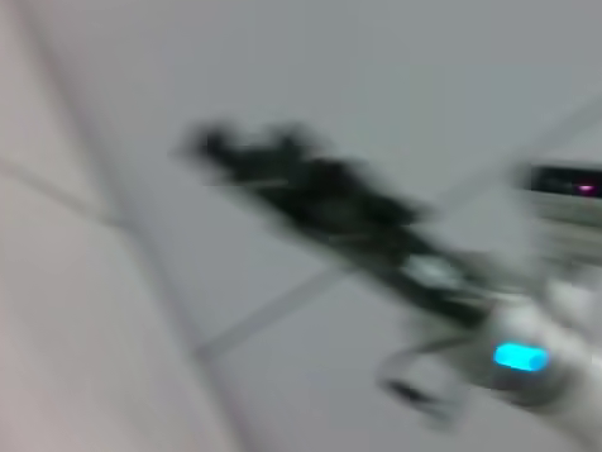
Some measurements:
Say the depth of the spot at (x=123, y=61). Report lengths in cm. 86.4
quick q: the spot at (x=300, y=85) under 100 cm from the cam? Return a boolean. true
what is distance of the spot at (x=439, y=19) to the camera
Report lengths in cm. 81.4
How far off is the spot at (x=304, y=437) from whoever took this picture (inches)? 30.2
